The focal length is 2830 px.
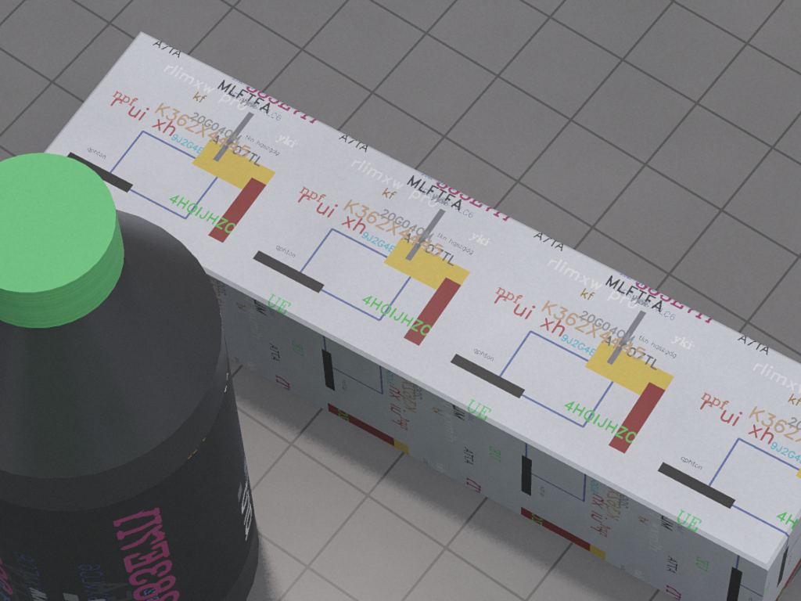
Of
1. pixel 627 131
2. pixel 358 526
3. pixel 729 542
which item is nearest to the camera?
pixel 729 542

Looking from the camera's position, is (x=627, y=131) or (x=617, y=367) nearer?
(x=617, y=367)

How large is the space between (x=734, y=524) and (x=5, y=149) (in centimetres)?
21.2

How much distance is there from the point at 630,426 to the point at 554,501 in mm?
28

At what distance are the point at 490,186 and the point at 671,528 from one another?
0.12 meters

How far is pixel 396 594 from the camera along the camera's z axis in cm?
63.2

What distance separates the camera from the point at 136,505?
55.5 cm

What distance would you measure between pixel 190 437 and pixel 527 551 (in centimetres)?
11.4

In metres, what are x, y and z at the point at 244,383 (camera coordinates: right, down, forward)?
(-0.036, 0.019, 0.660)

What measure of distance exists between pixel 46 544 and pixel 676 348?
0.15 meters

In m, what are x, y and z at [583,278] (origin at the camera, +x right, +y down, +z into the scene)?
(0.041, -0.005, 0.627)

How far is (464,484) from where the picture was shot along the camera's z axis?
25.40 inches

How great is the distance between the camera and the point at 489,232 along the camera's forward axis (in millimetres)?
634

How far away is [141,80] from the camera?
25.89 inches

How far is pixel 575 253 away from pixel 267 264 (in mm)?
69

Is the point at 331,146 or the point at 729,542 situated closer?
the point at 729,542

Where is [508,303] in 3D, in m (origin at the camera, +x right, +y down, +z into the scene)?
(0.024, 0.001, 0.625)

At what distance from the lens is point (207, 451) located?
563mm

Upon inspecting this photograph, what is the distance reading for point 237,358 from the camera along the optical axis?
66.0 cm

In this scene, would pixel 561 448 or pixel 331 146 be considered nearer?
pixel 561 448

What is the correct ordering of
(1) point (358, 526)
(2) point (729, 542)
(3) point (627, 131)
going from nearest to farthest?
(2) point (729, 542), (1) point (358, 526), (3) point (627, 131)

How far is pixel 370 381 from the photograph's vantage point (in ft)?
2.06

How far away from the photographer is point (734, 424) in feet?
1.99
